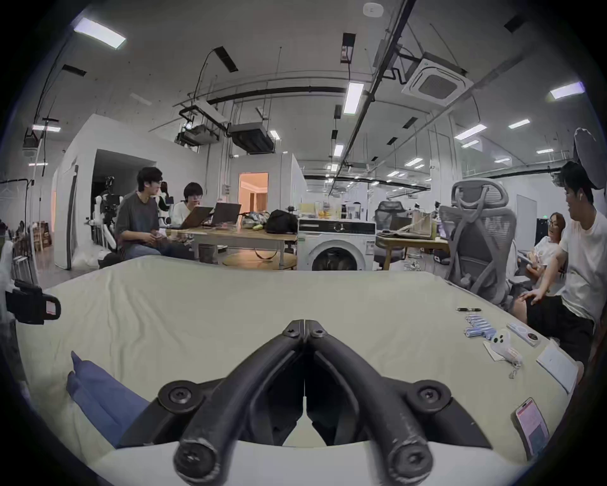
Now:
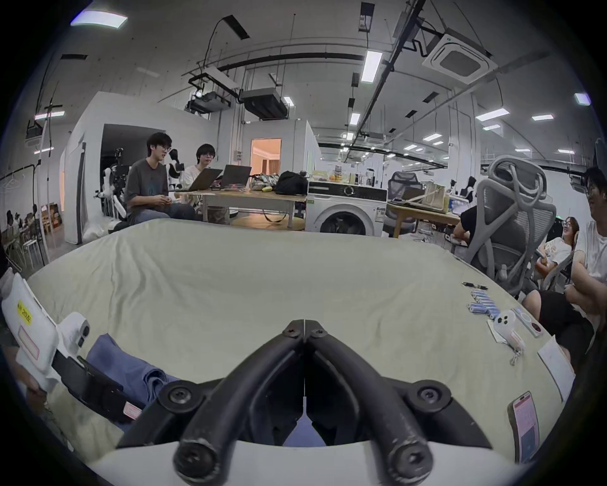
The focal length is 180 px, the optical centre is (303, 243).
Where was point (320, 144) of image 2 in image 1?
[305, 176]
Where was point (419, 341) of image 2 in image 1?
[420, 372]
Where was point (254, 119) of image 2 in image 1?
[241, 153]
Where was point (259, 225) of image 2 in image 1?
[251, 263]
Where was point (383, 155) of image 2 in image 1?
[366, 184]
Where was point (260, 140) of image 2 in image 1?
[247, 173]
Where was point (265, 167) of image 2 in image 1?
[253, 200]
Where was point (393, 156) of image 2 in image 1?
[376, 183]
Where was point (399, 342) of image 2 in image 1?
[401, 376]
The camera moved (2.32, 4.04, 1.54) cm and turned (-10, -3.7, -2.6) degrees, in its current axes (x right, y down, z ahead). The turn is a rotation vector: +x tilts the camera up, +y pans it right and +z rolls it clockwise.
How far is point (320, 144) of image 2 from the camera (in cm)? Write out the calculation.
In image 1: (305, 176)
Lens distortion: too large to triangulate
Estimated depth ≈ 727.7 cm
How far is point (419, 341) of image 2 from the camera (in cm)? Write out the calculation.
In image 1: (420, 372)
Lens distortion: too large to triangulate
Estimated depth ≈ 26.4 cm
